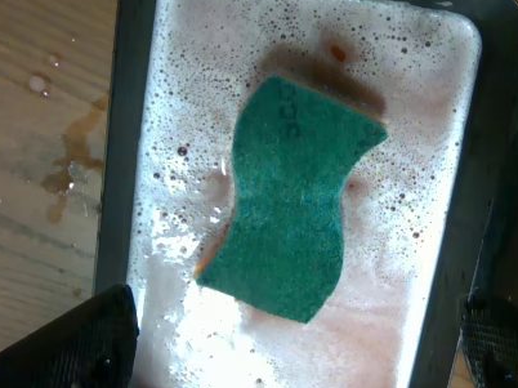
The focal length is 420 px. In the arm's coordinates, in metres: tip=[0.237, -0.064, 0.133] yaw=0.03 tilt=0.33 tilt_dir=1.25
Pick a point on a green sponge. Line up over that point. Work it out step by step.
Green sponge: pixel (291, 197)
Spot straight below the gripper: (271, 193)
Offset right in the picture ≈ 0.010 m
Offset up in the picture ≈ -0.002 m
Picture right, in the arm's axes = (cos(yaw), sin(yaw)) = (cos(0.03), sin(0.03)) = (1.000, 0.030)
Picture up, in the arm's axes = (-sin(yaw), cos(yaw)) = (-0.030, 1.000)
Move = offset right * picture right + offset up * picture up = 0.010 * (1.000, 0.030) + (-0.002) * (-0.030, 1.000) = (0.010, -0.002) m
New position = tip + move = (0.237, -0.064) + (0.010, -0.002) = (0.247, -0.066) m
Length of the move = sqrt(0.010^2 + (-0.002)^2) = 0.010 m
Already lined up (within 0.02 m)? 0.010 < 0.02, so yes
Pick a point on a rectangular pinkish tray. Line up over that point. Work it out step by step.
Rectangular pinkish tray: pixel (128, 121)
Spot straight below the gripper: (271, 193)
Offset right in the picture ≈ -0.071 m
Offset up in the picture ≈ 0.035 m
Picture right, in the arm's axes = (cos(yaw), sin(yaw)) = (cos(0.03), sin(0.03)) = (1.000, 0.030)
Picture up, in the arm's axes = (-sin(yaw), cos(yaw)) = (-0.030, 1.000)
Move = offset right * picture right + offset up * picture up = -0.071 * (1.000, 0.030) + 0.035 * (-0.030, 1.000) = (-0.072, 0.033) m
New position = tip + move = (0.237, -0.064) + (-0.072, 0.033) = (0.165, -0.031) m
Length of the move = sqrt((-0.072)^2 + 0.033^2) = 0.079 m
Already lined up (within 0.02 m)? 0.079 >= 0.02, so no
